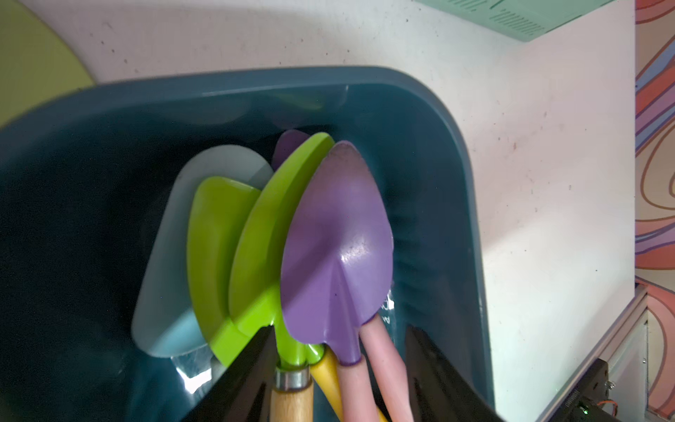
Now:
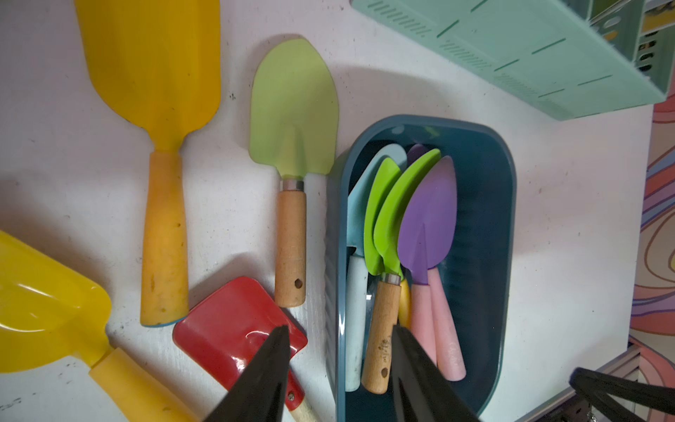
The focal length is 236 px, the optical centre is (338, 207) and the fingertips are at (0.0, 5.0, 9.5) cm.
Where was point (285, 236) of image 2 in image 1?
out of view
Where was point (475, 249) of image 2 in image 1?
[433, 273]
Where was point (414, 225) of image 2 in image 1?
[315, 268]
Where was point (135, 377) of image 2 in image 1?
out of view
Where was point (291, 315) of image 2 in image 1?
out of view
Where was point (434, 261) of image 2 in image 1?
[372, 307]
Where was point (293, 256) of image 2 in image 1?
out of view
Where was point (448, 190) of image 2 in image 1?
[366, 193]
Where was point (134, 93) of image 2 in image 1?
out of view
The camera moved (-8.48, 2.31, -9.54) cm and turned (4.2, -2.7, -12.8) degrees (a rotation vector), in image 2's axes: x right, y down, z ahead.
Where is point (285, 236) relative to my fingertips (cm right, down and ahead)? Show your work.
Match in image 1: out of view, so can't triangulate
Depth by eye ≈ 17.3 cm
Right of the camera = (x - centre x) × depth / focal length = (285 - 338) × 17.3 / 236 = -3.9 cm
Down from the camera = (y - centre y) × depth / focal length = (236 - 207) × 17.3 / 236 = 2.1 cm
From the fingertips = (right, down, depth) - fingertips = (-3.9, 2.1, 17.3) - (0.0, 5.0, 9.5) = (-3.9, -2.9, 7.8) cm
Between the fingers? no
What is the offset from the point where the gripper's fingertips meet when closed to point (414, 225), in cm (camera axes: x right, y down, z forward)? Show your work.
Match in image 1: (315, 268)
Lens distortion: small
Corrected for the turn = (315, 268) rotated by (-4.2, 2.7, 12.8) degrees = (311, 281)
Parallax in x = 311 - 414 = -103 px
Pixels from centre = 311 - 338 = -27 px
Depth = (focal length × move right - pixels from centre × move ahead) / parallax = (236 × (-8.48) - (-27) × (-9.54)) / (-103) = (-2001.28 - 257.58) / (-103) = -2258.86 / (-103) = 21.9 cm
Right of the camera ≈ 7.1 cm
Down from the camera ≈ 1.5 cm
From the fingertips = (right, down, depth) - fingertips = (7.1, 1.5, 21.9) - (0.0, 5.0, 9.5) = (7.1, -3.5, 12.4) cm
Between the fingers? no
